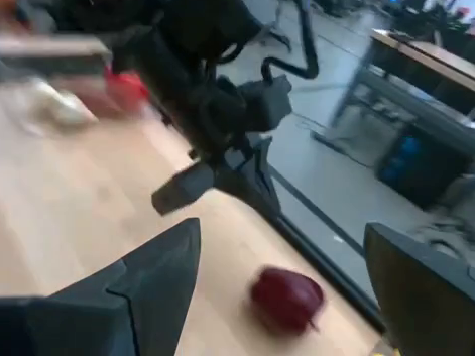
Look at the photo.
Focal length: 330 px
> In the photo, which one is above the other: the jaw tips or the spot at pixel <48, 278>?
The jaw tips.
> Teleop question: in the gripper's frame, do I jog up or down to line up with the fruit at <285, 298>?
Down.
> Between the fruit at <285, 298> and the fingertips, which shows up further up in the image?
The fingertips.
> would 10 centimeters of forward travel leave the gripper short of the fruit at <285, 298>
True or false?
True.
